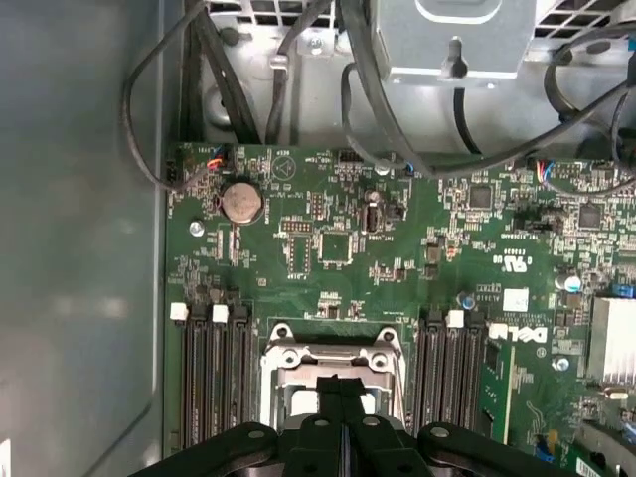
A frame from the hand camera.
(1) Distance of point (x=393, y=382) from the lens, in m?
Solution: Roughly 0.209 m.
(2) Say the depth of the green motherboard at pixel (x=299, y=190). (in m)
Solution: Roughly 0.206 m.
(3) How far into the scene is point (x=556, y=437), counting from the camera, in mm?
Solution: Roughly 203 mm.
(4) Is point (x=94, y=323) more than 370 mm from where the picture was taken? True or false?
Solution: False.
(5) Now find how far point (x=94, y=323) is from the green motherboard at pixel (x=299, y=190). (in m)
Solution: Roughly 0.112 m.
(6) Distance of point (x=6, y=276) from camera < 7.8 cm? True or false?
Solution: False.
